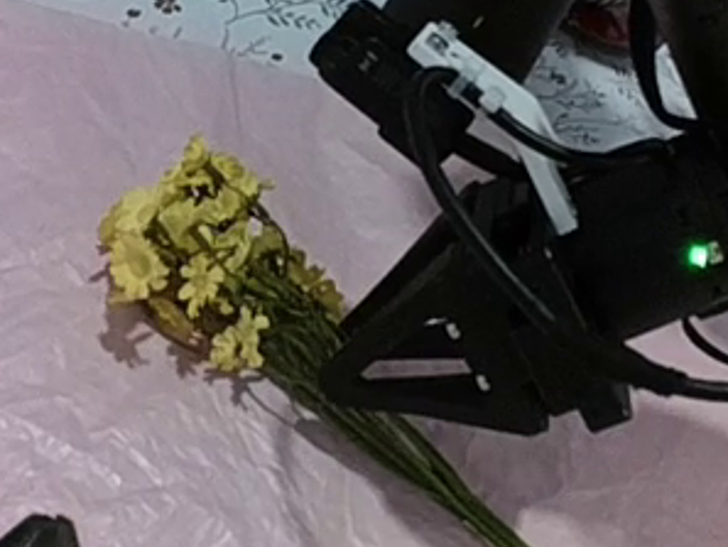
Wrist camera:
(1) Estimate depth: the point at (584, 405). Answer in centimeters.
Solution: Somewhere near 24.8 cm.
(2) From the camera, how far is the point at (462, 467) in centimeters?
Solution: The camera is 33.7 cm from the point at (462, 467).
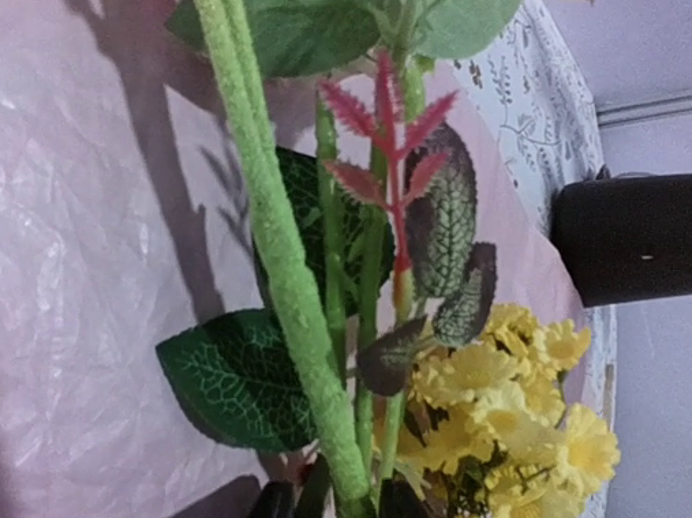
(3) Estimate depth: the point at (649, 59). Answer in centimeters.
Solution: Somewhere near 51.0 cm.
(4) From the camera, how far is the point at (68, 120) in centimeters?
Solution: The camera is 7.3 cm from the point at (68, 120).
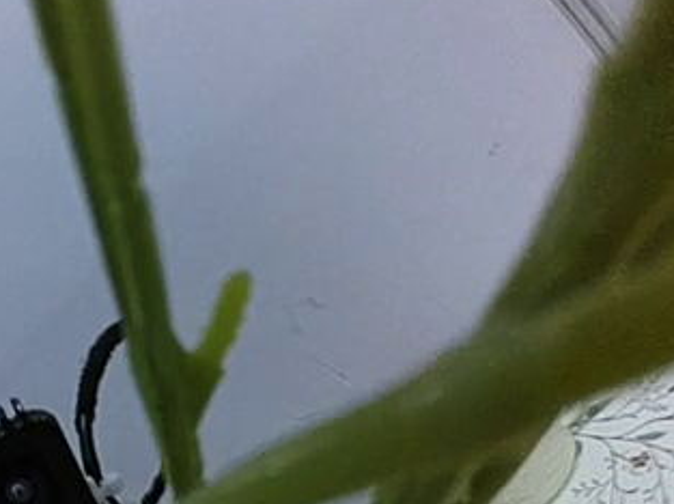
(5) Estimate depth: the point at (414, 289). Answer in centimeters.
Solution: Somewhere near 72.6 cm.
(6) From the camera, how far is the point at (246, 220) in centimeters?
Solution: The camera is 67.7 cm from the point at (246, 220).
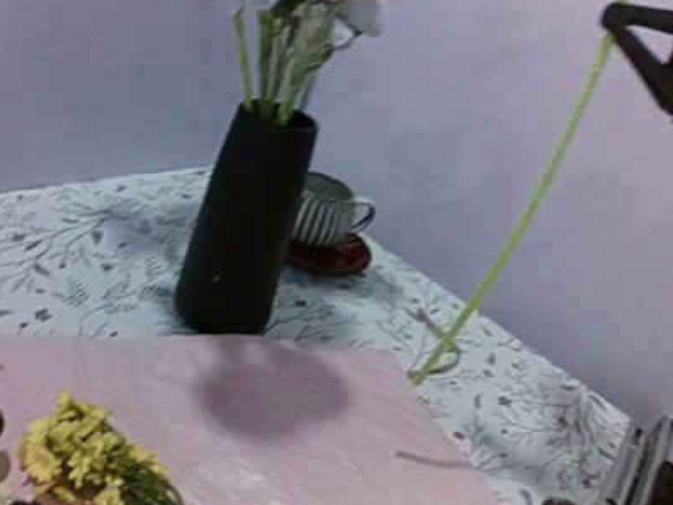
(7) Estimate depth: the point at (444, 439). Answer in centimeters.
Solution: Somewhere near 51.1 cm.
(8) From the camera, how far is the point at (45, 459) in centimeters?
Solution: The camera is 29.2 cm from the point at (45, 459).
